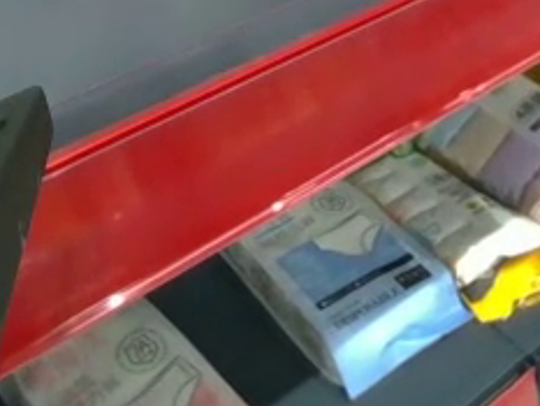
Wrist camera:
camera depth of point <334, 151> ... 21.2 cm
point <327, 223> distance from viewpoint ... 64.5 cm
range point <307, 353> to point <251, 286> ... 7.8 cm
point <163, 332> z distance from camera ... 58.4 cm
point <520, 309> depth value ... 63.1 cm
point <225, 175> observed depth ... 19.6 cm
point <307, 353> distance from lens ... 59.7 cm
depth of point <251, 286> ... 64.1 cm
